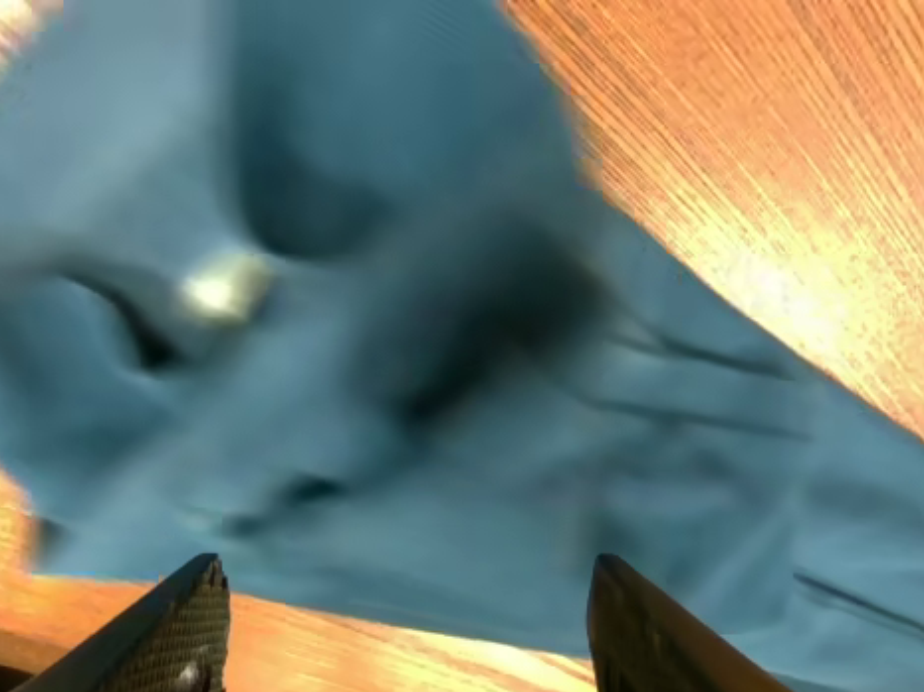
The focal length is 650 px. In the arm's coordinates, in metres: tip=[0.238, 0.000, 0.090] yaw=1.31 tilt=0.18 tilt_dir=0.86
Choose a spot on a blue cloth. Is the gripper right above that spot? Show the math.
Blue cloth: pixel (373, 298)
Going straight down, the gripper lands at: (350, 291)
Gap right in the image ≈ 0.007 m
Gap up in the image ≈ -0.003 m
Image right, in the arm's axes = (cos(yaw), sin(yaw)) = (cos(1.31), sin(1.31)) = (0.258, 0.966)
Image up, in the arm's axes = (-sin(yaw), cos(yaw)) = (-0.966, 0.258)
Move = gap right × image right + gap up × image up = 0.007 × (0.258, 0.966) + (-0.003) × (-0.966, 0.258) = (0.005, 0.006) m
New position = tip + move = (0.238, 0.000) + (0.005, 0.006) = (0.243, 0.006) m
Distance to move = √(0.005² + 0.006²) = 0.008 m
Lined up (within 0.02 m)? 0.008 < 0.02, so yes
